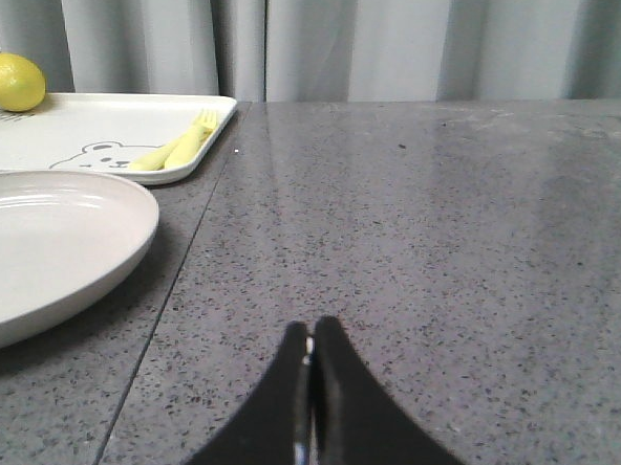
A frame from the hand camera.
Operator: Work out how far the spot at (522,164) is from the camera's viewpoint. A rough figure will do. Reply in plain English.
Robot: Depth: 47 centimetres.
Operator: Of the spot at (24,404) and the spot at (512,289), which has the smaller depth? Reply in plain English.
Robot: Should be the spot at (24,404).
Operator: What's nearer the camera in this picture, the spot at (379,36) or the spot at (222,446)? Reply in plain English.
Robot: The nearer one is the spot at (222,446).
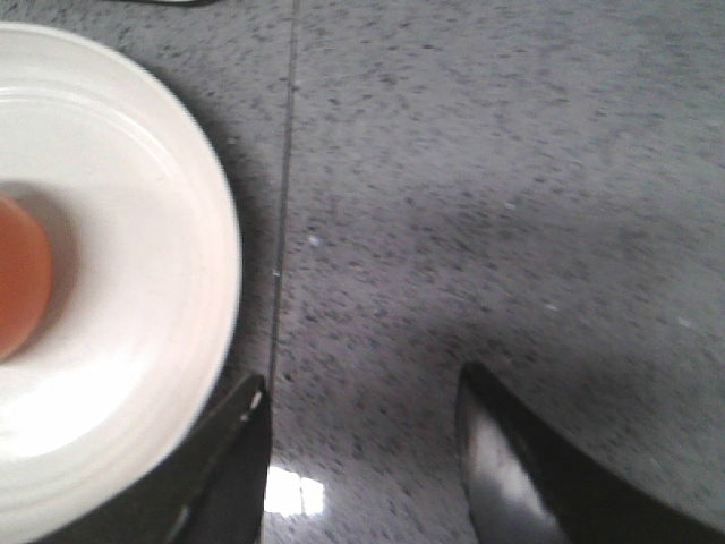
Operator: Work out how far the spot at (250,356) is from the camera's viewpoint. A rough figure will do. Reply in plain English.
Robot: Depth: 22 centimetres.
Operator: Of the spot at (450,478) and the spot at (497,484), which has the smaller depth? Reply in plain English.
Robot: Should be the spot at (497,484).
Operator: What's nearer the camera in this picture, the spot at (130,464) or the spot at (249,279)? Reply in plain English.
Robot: The nearer one is the spot at (130,464).
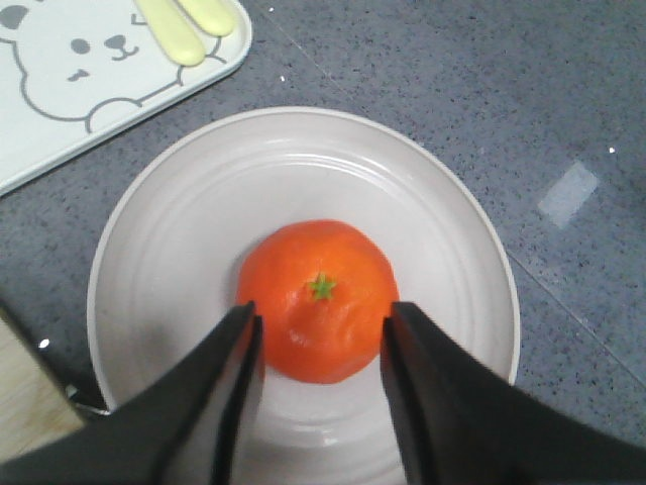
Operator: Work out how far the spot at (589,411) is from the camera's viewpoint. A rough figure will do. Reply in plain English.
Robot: Depth: 26 centimetres.
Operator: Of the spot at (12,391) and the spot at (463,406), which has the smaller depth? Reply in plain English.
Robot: Should be the spot at (463,406).
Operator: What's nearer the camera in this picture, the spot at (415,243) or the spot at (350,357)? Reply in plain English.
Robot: The nearer one is the spot at (350,357).
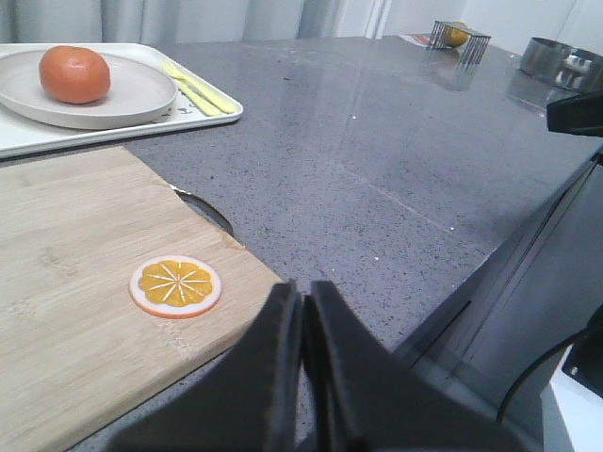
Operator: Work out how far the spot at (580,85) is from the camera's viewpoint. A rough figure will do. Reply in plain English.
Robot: Depth: 124 centimetres.
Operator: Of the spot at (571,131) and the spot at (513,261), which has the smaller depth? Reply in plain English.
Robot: Should be the spot at (571,131).
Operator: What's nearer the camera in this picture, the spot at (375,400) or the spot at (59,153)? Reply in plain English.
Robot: The nearer one is the spot at (375,400).
